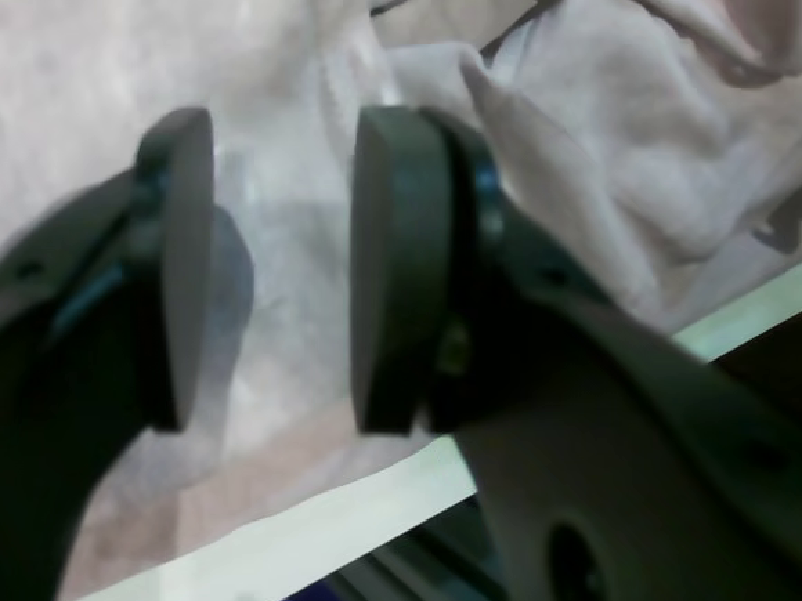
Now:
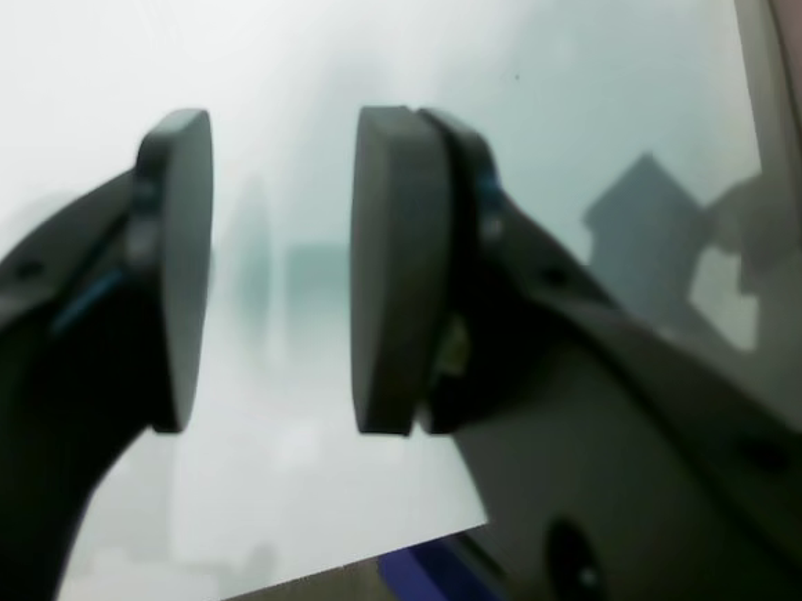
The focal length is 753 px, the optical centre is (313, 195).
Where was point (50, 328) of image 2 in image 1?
on the gripper
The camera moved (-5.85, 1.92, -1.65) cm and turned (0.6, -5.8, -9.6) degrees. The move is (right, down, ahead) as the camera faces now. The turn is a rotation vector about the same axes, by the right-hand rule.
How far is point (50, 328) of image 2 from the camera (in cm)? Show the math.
Same point in image 1: it moves with the camera, so can't triangulate
Estimated depth ≈ 7.6 cm
